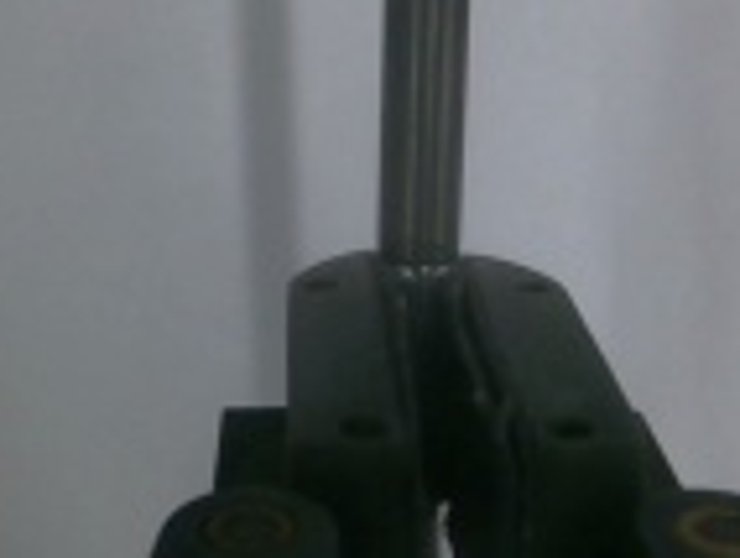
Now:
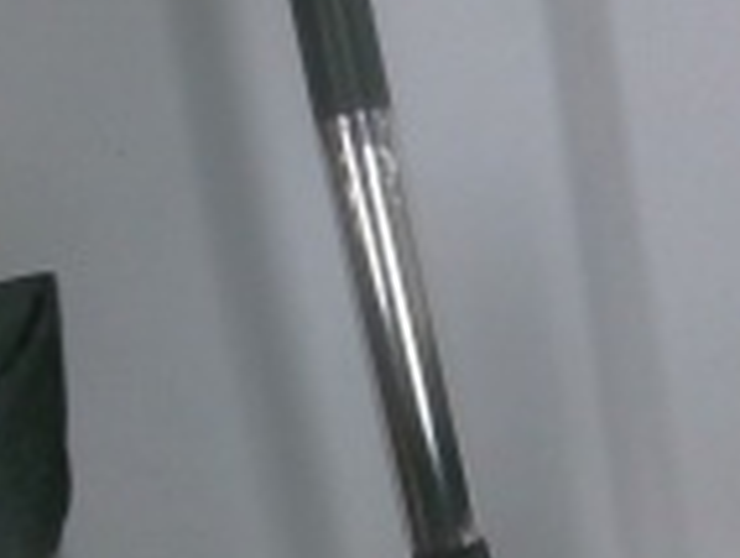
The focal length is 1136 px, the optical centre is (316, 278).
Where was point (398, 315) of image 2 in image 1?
moved
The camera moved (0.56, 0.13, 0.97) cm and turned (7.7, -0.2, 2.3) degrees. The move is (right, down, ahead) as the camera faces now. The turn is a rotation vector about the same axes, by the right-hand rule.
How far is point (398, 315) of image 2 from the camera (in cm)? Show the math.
Match in image 1: it moved, so can't triangulate
Depth ≈ 10.3 cm
